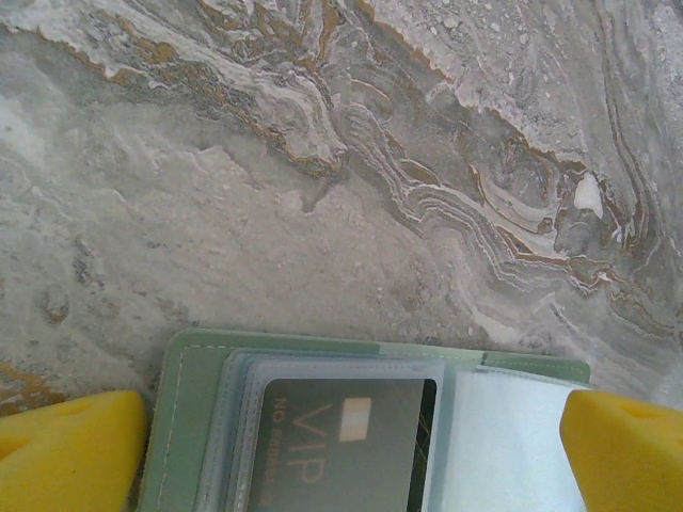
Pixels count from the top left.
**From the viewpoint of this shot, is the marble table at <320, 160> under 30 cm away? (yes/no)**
yes

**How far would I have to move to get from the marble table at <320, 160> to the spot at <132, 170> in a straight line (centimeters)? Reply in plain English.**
A string stretched from the marble table at <320, 160> to the spot at <132, 170> would measure 4.8 cm.

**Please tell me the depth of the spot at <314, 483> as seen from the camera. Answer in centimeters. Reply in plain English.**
The spot at <314, 483> is at a depth of 10.4 cm.

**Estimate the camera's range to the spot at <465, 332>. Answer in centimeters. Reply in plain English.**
The distance between the lens and the spot at <465, 332> is 14.5 cm.

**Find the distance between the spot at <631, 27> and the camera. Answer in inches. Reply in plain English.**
Along the camera's viewing axis, the spot at <631, 27> is 7.9 in out.

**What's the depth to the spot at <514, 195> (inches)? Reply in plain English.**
In this image, the depth of the spot at <514, 195> is roughly 6.2 in.

